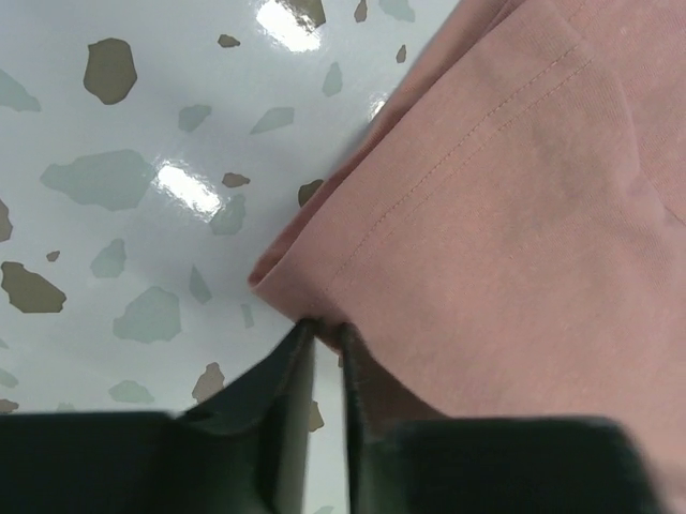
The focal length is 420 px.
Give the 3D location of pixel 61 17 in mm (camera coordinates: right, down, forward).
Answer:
(-82, -69, 118)

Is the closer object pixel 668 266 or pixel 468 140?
pixel 468 140

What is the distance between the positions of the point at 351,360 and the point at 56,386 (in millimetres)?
130

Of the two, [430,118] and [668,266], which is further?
[668,266]

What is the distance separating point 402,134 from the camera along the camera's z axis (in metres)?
0.138

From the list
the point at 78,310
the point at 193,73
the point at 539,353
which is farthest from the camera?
the point at 539,353

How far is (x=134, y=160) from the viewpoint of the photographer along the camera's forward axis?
0.439ft

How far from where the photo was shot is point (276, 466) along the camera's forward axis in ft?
0.227

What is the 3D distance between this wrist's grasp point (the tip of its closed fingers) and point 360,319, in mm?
17

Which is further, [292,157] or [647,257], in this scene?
[647,257]

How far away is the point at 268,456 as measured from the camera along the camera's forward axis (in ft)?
0.205

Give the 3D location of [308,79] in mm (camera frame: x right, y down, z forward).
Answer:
(-13, -57, 131)

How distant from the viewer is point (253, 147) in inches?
5.38

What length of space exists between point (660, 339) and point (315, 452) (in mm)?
162

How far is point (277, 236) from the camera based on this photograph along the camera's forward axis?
0.487 feet

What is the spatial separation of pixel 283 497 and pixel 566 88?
0.473 feet

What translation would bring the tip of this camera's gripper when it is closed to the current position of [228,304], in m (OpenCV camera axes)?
(-0.037, -0.008, 0.008)

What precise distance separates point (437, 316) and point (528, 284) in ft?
0.124

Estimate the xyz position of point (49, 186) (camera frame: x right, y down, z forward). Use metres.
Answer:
(-0.097, -0.024, 0.134)

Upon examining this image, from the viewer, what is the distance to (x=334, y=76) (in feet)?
0.431

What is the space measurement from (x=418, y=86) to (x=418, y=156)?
0.074ft

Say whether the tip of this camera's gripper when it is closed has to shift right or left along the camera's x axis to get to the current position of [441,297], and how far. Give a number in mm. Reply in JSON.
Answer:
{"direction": "right", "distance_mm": 43}

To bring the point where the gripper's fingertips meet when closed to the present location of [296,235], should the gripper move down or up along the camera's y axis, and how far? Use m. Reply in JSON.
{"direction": "up", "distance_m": 0.033}

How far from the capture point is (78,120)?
0.419ft

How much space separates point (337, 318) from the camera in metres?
0.159

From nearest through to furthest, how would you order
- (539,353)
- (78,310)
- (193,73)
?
(193,73) → (78,310) → (539,353)

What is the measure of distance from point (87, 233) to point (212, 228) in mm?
42
